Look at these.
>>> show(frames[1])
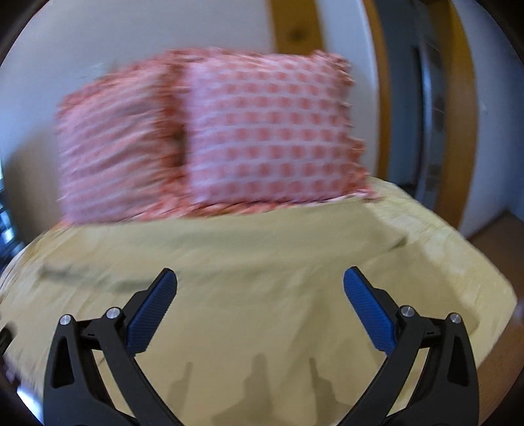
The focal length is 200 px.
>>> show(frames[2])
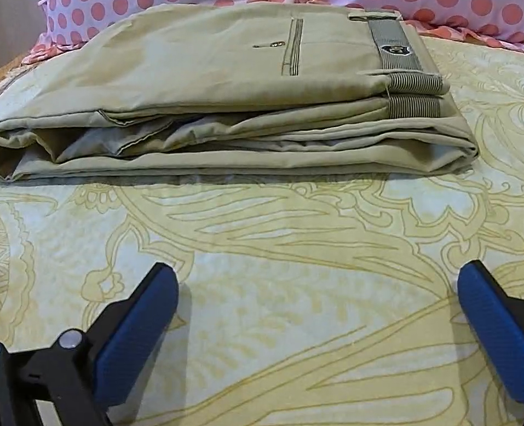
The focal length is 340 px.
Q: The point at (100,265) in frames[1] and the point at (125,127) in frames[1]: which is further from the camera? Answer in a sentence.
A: I'd go with the point at (125,127) in frames[1].
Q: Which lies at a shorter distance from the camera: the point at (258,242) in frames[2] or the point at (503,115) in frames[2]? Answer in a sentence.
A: The point at (258,242) in frames[2] is nearer the lens.
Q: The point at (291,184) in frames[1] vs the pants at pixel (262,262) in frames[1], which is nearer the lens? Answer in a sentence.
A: The closer one is the pants at pixel (262,262) in frames[1].
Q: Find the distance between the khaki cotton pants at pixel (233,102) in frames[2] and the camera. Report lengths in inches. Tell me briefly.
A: Approximately 6.4 inches.
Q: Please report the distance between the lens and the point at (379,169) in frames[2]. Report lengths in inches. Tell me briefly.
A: Approximately 5.9 inches.
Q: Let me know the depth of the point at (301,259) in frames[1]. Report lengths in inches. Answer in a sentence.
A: I'd say 10.8 inches.
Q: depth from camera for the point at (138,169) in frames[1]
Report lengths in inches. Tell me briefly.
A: Maybe 16.5 inches.
